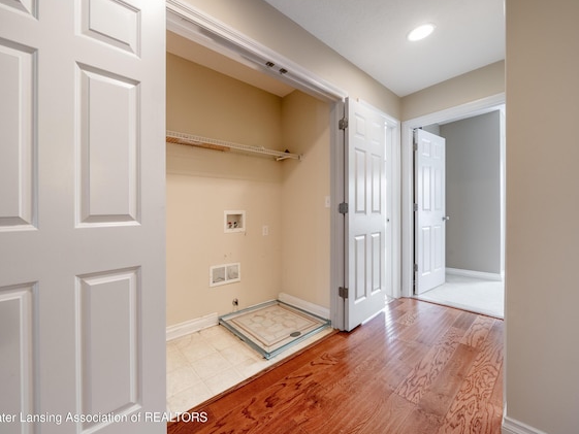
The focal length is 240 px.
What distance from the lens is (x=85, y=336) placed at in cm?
86

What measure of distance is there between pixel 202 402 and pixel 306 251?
1635 millimetres

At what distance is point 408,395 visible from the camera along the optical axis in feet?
4.91

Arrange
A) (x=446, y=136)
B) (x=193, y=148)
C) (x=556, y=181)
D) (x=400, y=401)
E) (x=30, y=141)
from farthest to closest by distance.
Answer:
(x=446, y=136), (x=193, y=148), (x=400, y=401), (x=556, y=181), (x=30, y=141)

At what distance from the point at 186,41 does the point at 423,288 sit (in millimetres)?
3772

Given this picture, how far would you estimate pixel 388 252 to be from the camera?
3144 millimetres

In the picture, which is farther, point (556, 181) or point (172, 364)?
point (172, 364)

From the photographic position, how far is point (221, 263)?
2.45 meters

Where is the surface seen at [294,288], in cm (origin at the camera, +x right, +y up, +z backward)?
(4, -82, -279)

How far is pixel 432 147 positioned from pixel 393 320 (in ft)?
7.74

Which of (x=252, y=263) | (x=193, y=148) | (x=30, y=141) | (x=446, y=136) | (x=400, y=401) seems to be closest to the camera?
(x=30, y=141)

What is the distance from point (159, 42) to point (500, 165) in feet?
15.5

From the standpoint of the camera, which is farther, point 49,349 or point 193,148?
point 193,148

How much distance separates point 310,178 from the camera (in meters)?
2.62

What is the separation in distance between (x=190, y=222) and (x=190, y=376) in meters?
1.24

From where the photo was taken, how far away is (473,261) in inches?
163

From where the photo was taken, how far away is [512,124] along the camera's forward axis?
122 centimetres

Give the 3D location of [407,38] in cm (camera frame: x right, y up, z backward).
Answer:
(96, 149, -209)

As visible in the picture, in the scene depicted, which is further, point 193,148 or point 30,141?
point 193,148

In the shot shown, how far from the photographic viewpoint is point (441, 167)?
11.9ft

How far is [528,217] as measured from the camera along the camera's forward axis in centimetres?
119

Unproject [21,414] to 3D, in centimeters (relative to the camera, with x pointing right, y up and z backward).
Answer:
(-90, -66, -74)

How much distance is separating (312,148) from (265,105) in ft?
2.69
